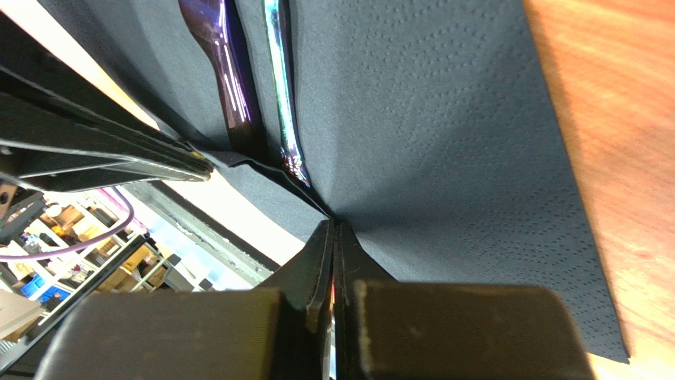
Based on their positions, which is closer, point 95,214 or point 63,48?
point 63,48

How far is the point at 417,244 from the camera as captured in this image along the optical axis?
4.85 inches

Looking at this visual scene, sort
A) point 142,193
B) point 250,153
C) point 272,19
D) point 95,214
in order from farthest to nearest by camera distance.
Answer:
point 95,214 > point 142,193 > point 250,153 > point 272,19

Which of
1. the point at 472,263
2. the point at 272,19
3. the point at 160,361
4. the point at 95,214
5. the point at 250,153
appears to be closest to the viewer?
the point at 160,361

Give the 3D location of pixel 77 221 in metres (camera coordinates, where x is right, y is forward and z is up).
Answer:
(-2.902, 3.818, -0.370)

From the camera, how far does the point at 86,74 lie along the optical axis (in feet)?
0.719

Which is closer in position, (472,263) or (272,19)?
(272,19)

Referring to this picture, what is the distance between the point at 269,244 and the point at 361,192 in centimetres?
15.5

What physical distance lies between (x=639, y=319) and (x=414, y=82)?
0.276 feet

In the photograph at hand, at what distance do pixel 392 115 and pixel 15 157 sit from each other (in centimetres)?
16.8

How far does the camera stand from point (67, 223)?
12.386 ft

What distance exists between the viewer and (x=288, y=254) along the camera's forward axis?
244 mm

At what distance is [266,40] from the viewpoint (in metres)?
0.091

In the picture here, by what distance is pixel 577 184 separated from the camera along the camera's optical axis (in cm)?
6.9

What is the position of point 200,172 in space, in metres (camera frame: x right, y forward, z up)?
(-0.070, 0.178, 0.009)

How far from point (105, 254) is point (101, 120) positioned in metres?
4.878

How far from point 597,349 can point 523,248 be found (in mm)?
47

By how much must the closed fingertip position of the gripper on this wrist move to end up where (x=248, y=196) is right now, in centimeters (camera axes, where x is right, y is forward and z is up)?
(-4.4, 2.7, 1.3)

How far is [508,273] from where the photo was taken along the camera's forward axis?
10.3 cm

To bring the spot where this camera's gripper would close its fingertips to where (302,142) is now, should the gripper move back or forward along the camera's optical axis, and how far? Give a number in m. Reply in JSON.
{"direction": "back", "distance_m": 0.031}

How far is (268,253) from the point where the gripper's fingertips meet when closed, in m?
0.145

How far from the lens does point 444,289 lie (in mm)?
34

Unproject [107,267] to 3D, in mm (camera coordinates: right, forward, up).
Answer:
(-2727, 4068, -948)

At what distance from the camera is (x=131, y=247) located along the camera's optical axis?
13.857ft

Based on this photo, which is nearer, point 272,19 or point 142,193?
point 272,19

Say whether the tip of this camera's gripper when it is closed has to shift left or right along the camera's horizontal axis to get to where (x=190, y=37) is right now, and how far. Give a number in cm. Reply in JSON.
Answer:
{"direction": "left", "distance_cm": 4.6}

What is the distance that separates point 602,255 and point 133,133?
6.92 inches
